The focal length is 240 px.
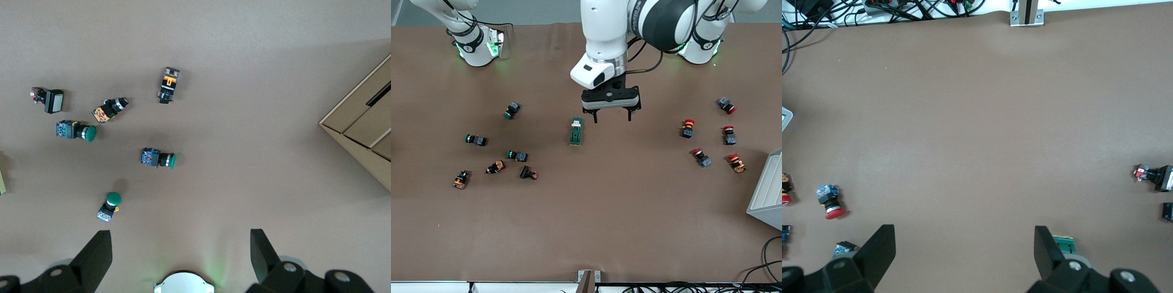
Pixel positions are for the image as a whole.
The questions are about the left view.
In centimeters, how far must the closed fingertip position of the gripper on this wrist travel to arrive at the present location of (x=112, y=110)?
42.0

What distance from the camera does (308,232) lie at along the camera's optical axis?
2.213ft

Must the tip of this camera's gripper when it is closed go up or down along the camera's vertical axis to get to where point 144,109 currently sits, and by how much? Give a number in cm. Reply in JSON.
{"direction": "up", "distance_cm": 14.7}

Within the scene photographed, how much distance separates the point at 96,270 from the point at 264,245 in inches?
3.60

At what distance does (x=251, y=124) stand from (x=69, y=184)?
490 mm

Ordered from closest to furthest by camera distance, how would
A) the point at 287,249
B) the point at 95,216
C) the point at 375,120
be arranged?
the point at 375,120
the point at 95,216
the point at 287,249

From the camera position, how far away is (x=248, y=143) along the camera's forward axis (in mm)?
575

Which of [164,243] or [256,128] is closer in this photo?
[256,128]

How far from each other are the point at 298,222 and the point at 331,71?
0.407 m

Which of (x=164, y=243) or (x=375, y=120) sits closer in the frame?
(x=375, y=120)

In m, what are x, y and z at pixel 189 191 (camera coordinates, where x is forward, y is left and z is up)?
(0.623, 0.019, -0.116)

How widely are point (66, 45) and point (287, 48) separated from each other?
46.3 cm

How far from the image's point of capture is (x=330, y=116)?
1.761ft

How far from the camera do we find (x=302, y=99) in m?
0.535

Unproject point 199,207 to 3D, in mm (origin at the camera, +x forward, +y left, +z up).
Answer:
(643, -8, -164)

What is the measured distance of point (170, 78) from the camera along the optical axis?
0.488 m

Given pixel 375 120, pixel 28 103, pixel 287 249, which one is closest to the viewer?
pixel 375 120

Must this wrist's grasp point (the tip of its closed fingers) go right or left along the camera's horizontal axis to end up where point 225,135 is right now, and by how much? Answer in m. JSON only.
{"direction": "right", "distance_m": 0.080}

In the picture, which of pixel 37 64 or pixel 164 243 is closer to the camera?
pixel 37 64

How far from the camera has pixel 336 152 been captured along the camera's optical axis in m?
0.584

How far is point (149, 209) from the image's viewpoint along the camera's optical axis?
0.644 meters

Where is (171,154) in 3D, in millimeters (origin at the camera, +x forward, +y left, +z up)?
(570, 61, -17)

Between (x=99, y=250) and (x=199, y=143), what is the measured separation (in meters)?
0.453

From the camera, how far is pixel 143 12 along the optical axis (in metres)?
0.471

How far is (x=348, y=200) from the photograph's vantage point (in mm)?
636

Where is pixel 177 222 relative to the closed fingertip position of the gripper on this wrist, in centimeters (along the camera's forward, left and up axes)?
(49.6, 4.4, -15.0)

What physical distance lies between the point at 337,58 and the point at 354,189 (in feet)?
1.129
